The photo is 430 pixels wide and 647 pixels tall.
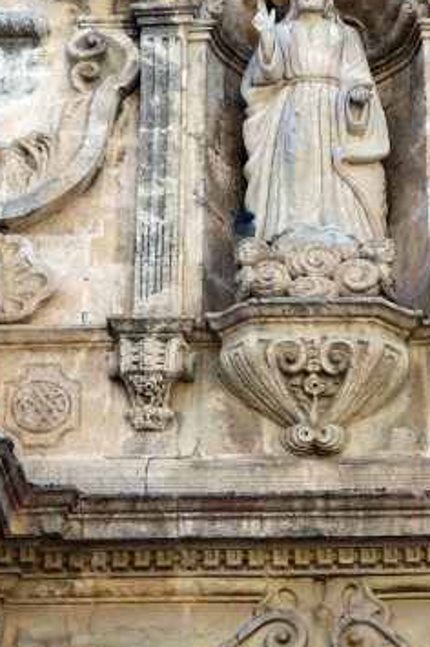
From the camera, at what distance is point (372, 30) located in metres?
12.3

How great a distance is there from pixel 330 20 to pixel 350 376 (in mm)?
1901

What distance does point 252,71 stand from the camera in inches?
466

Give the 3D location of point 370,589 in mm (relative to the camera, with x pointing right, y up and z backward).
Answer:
(642, -1096, -10732)

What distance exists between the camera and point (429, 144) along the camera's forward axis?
11635 mm

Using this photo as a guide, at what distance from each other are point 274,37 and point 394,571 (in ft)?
8.53

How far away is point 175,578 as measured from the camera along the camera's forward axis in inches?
422

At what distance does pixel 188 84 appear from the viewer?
11.8m

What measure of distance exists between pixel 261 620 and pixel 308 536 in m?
0.40

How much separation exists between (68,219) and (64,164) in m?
0.26

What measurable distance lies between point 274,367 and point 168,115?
56.4 inches

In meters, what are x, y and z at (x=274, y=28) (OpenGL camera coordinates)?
(0.27, 1.35, -11.85)

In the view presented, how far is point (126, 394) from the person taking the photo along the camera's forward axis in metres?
11.1

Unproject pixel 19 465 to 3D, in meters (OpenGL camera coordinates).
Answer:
(-0.79, -0.57, -10.52)

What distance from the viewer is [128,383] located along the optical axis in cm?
1108

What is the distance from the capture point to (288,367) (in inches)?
429

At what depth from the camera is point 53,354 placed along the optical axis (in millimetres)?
11279

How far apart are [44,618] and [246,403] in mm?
1246
